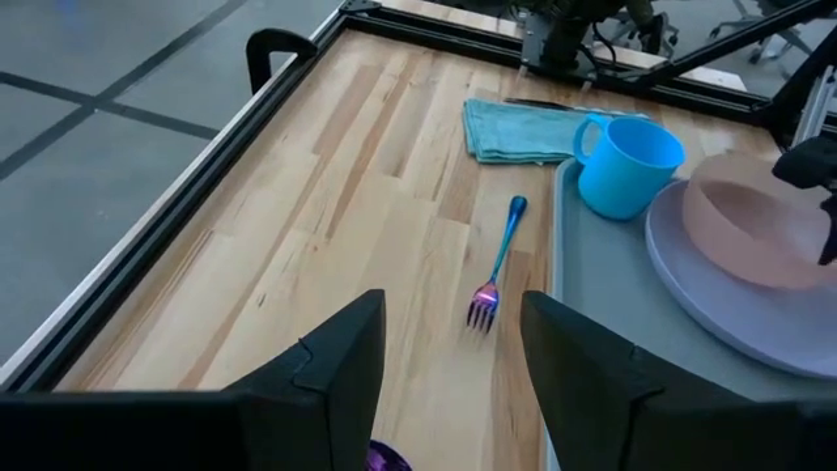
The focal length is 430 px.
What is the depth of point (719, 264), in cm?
45.8
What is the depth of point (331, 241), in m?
0.428
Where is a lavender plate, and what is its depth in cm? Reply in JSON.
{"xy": [774, 325], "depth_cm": 42.9}
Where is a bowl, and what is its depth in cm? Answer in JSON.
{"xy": [756, 223], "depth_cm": 51.2}
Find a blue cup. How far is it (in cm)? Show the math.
Location: (632, 135)
Edge pixels: (586, 203), (648, 121)
Size in pixels = sqrt((648 - 586)^2 + (203 - 121)^2) = 103 px
Physical size: about 11.3 cm
Distance = focal length * physical size / size in pixels = 430 * 11.3 / 103 = 47.2 cm
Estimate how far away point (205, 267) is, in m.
0.389
